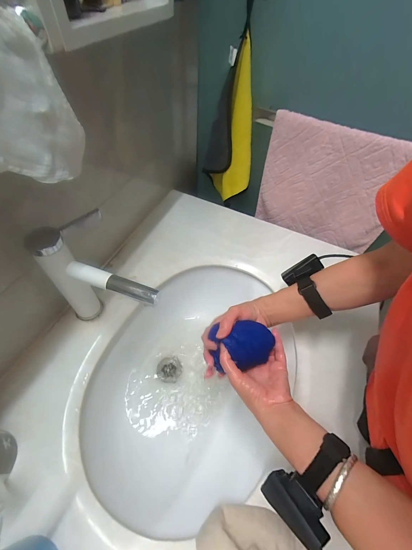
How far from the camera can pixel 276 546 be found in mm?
311

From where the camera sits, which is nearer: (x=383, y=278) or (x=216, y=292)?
(x=383, y=278)

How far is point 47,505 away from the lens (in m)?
0.333

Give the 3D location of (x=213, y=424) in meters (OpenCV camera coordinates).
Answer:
(0.015, 0.311, 0.517)

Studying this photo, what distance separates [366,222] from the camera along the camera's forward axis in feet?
2.047

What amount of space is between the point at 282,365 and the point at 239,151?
0.550 metres

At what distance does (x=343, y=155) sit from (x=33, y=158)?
22.30 inches

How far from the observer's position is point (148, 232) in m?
0.651

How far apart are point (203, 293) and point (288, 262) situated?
0.225m

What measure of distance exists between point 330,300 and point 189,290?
0.349 m

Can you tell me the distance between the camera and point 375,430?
328 millimetres

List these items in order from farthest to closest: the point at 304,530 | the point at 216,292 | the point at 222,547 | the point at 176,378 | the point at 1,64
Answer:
the point at 216,292, the point at 176,378, the point at 222,547, the point at 304,530, the point at 1,64

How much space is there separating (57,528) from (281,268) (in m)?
0.577

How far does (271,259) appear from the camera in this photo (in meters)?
0.617

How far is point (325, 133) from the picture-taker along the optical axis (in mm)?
523

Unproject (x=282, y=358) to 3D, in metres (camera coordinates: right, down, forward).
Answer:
(0.121, 0.131, 0.388)

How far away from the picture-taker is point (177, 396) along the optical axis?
1.825 ft

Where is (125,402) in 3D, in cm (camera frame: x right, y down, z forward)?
(-17.1, 27.2, 53.5)

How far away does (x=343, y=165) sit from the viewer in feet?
1.808

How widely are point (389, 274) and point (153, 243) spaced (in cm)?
48.5

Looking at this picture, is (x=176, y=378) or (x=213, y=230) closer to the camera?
(x=176, y=378)

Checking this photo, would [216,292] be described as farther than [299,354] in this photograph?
Yes

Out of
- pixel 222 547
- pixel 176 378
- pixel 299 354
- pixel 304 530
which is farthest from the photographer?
pixel 176 378
